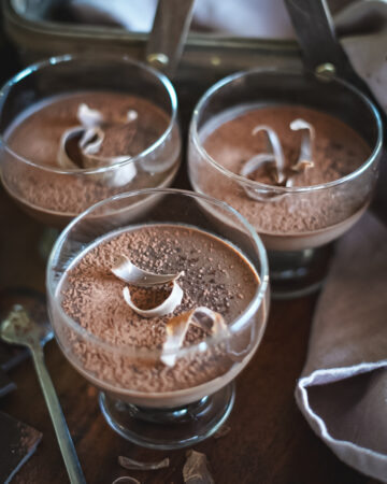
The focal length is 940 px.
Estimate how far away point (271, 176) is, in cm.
43.9
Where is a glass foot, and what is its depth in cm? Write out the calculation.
Position in the image: (169, 420)
Edges: (109, 424), (228, 415)
Size in pixels = sqrt((228 - 109)**2 + (424 - 415)**2) = 119 px
Physical size ~ 5.1 cm
Depth = focal length * physical size / size in pixels = 940 * 5.1 / 119 = 40.3 cm
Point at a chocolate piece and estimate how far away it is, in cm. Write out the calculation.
Position in the image: (142, 465)
Edges: (118, 463), (168, 465)
Size in pixels = sqrt((168 - 118)**2 + (465 - 463)**2) = 50 px
Physical size ~ 2.0 cm
Depth = focal length * physical size / size in pixels = 940 * 2.0 / 50 = 37.6 cm
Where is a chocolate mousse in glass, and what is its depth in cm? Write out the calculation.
Position in the image: (160, 312)
Edges: (149, 189), (173, 447)
Size in pixels = sqrt((173 - 149)**2 + (447 - 189)**2) = 259 px
Physical size ~ 10.5 cm
Depth = focal length * physical size / size in pixels = 940 * 10.5 / 259 = 38.1 cm
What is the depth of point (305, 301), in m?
0.46
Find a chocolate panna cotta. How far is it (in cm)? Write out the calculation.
Position in the image: (135, 331)
Edges: (58, 331), (256, 288)
Size in pixels = sqrt((256 - 58)**2 + (331 - 288)**2) = 203 px
Physical size ~ 8.1 cm
Depth = focal length * physical size / size in pixels = 940 * 8.1 / 203 = 37.5 cm
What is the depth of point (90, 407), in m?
0.41
